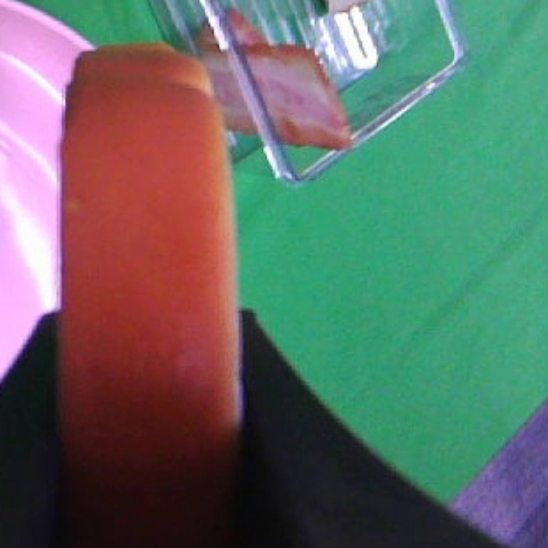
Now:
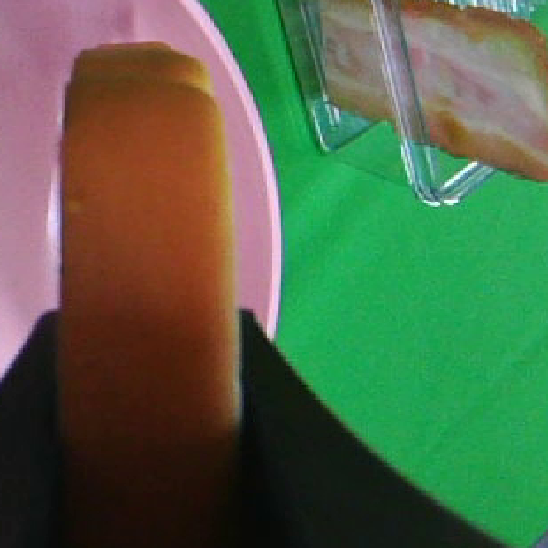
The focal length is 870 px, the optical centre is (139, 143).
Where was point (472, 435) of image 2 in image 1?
[389, 388]
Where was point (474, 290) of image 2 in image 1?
[370, 270]
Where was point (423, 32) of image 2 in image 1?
[261, 66]
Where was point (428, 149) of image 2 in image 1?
[284, 146]
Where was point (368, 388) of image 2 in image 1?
[291, 346]
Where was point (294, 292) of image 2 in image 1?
hidden
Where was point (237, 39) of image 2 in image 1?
hidden
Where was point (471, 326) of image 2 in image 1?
[372, 298]
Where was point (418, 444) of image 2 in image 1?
[341, 393]
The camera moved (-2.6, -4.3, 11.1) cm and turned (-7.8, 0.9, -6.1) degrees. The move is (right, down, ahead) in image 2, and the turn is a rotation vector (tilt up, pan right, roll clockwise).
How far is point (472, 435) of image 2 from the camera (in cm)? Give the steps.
Match in image 1: (389, 388)
Lens distortion: small
Without the rotation = (389, 388) rotated by (7.8, -0.9, 6.1) degrees = (347, 287)
Shift in y = 287 - 435 = -148 px
Pixels from centre = 287 - 143 = 144 px
Depth = (focal length * move down - pixels from centre * move ahead) / shift = (870 * (-4.3) - 144 * 11.1) / (-148) = (-3741 - 1598.4) / (-148) = -5339.4 / (-148) = 36.1 cm
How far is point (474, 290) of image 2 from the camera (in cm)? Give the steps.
Match in image 1: (370, 270)
Lens distortion: small
Without the rotation = (370, 270) rotated by (7.8, -0.9, 6.1) degrees = (344, 173)
Shift in x = 344 - 474 = -130 px
Pixels from centre = 344 - 139 = 205 px
Depth = (focal length * move right - pixels from centre * move ahead) / shift = (870 * (-2.6) - 205 * 11.1) / (-130) = (-2262 - 2275.5) / (-130) = -4537.5 / (-130) = 34.9 cm
